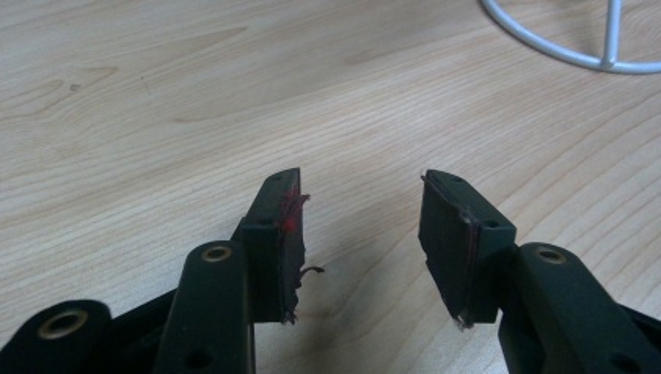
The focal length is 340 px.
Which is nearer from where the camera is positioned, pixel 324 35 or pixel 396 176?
pixel 396 176

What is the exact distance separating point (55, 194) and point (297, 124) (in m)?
0.104

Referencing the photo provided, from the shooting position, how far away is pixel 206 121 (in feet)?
0.526

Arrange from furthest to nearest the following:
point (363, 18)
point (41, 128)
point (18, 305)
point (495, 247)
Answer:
1. point (363, 18)
2. point (41, 128)
3. point (18, 305)
4. point (495, 247)

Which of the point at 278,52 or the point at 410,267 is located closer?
the point at 410,267

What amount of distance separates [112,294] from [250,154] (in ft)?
0.242

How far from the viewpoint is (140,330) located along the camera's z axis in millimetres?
63

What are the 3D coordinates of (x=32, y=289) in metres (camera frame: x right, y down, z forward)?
(-0.104, 0.036, 0.118)

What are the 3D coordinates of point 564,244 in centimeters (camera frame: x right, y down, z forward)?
(9.3, 2.3, 13.4)

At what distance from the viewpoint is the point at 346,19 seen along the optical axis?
0.669ft

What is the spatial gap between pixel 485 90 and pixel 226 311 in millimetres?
171

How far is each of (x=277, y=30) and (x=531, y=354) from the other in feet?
0.635

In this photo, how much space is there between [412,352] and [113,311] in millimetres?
101

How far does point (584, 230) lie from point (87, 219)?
0.652ft

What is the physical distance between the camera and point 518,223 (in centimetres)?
13.8

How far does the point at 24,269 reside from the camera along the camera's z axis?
12.2 centimetres

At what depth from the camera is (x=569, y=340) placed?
0.050 m

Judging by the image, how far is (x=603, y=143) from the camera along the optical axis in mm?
161

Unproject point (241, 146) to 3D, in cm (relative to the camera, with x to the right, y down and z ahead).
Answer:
(-4.0, -1.8, 15.3)

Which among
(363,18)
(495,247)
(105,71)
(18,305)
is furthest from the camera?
(363,18)

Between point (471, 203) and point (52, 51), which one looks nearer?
point (471, 203)

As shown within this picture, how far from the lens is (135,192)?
0.457 ft

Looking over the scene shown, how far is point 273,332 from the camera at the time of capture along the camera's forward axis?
114 mm
